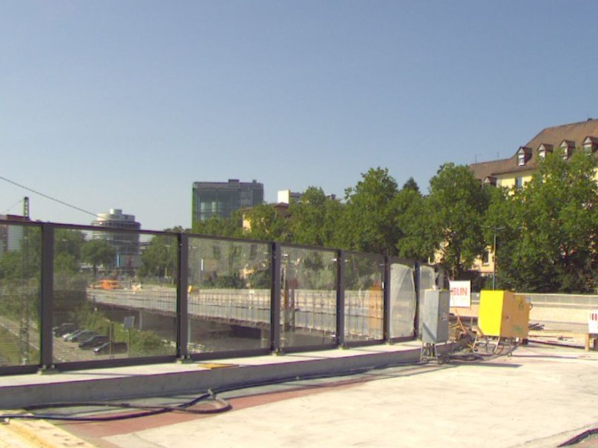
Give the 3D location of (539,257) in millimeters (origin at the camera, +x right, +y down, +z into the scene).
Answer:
(24446, 3267, 72484)

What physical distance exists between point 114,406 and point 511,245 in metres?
71.9

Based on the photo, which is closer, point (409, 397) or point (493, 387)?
point (409, 397)

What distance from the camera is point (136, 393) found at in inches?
357

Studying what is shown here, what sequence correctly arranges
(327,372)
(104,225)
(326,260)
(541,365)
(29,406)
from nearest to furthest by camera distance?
(29,406) < (104,225) < (327,372) < (541,365) < (326,260)

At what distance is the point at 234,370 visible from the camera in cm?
1023

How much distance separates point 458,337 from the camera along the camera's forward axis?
17.9 metres

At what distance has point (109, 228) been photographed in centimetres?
977

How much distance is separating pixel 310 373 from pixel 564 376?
15.4ft

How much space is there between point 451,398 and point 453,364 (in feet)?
13.9

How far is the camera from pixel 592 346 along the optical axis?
67.4 feet

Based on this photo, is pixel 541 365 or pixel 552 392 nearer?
pixel 552 392

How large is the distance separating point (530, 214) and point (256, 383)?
67830 mm

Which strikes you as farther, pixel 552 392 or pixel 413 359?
pixel 413 359

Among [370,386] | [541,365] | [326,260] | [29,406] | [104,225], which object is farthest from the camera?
[326,260]

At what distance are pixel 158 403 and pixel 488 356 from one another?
9473 mm

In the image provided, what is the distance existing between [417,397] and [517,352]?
870cm

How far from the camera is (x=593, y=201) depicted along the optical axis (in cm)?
7895

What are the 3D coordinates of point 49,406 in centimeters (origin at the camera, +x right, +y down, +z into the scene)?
(-281, 198, 819)

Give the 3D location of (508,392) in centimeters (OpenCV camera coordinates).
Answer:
(311, 239, 1044)

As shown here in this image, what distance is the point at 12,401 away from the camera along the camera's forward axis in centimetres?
813

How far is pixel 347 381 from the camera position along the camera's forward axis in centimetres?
1082

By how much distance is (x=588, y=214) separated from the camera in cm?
7097
